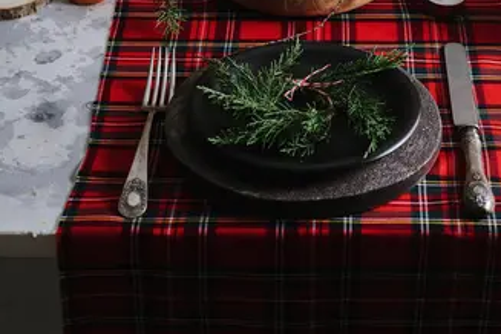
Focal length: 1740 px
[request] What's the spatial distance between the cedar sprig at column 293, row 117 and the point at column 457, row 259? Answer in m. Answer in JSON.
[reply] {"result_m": 0.2}
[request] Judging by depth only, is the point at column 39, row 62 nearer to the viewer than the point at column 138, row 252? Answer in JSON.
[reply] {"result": false}
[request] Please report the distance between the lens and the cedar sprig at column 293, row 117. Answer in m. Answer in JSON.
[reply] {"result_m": 1.8}
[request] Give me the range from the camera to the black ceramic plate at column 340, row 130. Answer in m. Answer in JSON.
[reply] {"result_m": 1.8}
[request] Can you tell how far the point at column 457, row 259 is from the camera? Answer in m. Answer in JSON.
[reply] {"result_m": 1.7}
